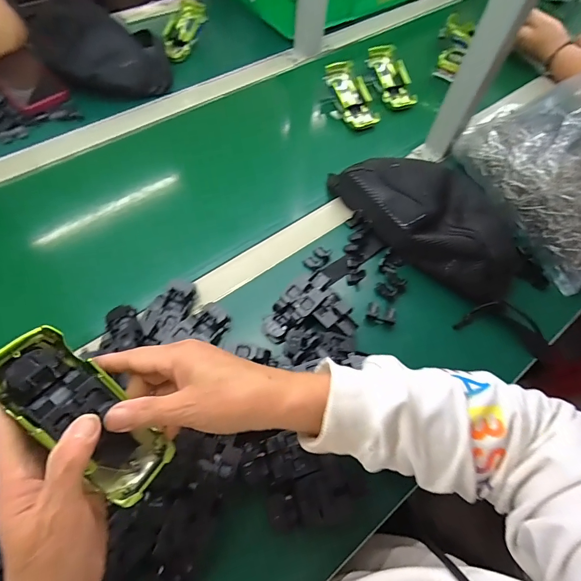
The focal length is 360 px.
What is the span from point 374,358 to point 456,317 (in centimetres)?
21.9

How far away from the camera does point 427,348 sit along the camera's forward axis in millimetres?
453

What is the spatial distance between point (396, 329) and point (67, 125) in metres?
0.612

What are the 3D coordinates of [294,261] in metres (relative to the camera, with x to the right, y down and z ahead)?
(0.006, -0.040, 0.497)

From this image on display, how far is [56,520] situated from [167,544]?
0.467 ft

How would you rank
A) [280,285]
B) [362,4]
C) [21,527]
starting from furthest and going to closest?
[362,4] → [280,285] → [21,527]

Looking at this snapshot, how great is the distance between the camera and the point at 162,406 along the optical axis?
0.820 ft

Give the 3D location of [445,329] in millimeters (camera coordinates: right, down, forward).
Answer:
(197, 50, 459)

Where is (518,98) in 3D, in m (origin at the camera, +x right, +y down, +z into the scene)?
(0.502, -0.423, 0.794)

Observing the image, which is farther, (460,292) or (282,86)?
(282,86)

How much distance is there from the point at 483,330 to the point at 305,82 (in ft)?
2.111

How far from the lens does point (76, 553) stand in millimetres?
213

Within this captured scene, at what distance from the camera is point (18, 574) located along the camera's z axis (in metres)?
0.203

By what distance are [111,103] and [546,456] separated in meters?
0.746

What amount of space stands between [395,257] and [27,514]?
45.2cm

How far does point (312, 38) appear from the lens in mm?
708

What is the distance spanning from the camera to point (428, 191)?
0.491m

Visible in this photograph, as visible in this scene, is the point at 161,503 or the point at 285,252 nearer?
the point at 161,503

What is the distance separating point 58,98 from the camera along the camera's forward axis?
0.605 metres

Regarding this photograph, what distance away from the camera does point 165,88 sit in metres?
0.640

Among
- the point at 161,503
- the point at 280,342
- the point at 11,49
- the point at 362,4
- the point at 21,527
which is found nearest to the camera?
the point at 21,527

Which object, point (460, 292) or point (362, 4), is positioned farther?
point (362, 4)

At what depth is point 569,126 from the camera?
45.7 centimetres
